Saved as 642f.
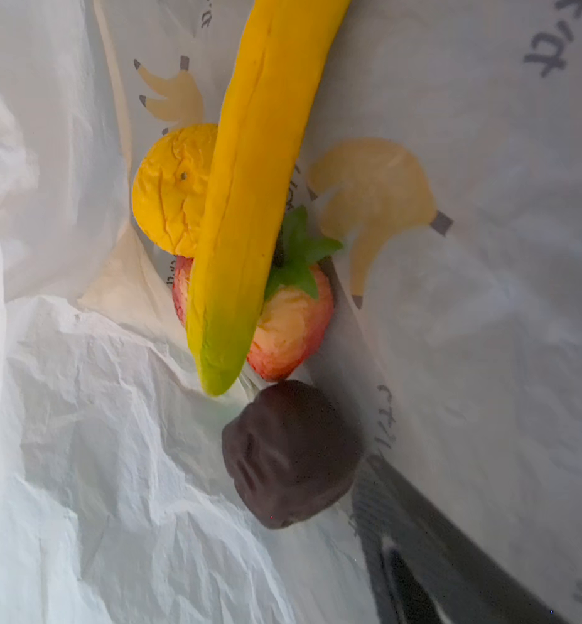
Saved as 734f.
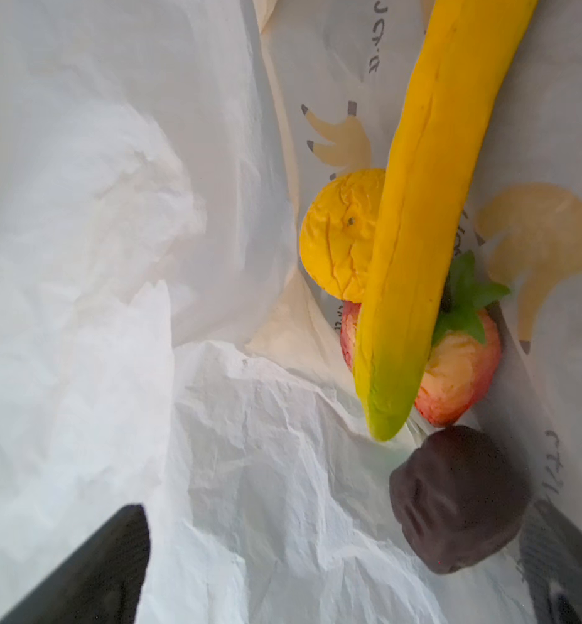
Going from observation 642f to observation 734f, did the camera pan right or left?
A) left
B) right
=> A
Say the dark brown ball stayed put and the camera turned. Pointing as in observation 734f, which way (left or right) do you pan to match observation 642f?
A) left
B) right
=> B
